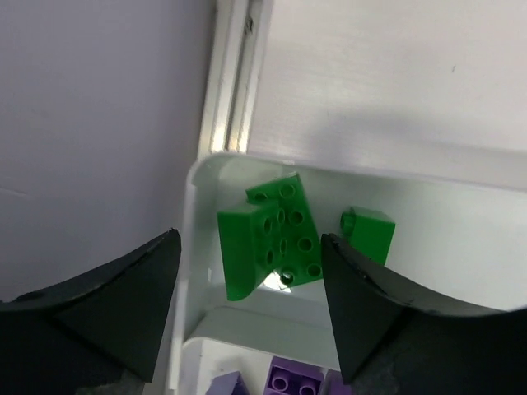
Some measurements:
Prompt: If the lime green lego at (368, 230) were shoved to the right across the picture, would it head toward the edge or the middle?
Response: The edge

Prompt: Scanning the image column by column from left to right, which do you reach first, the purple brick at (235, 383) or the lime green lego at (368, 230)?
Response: The purple brick

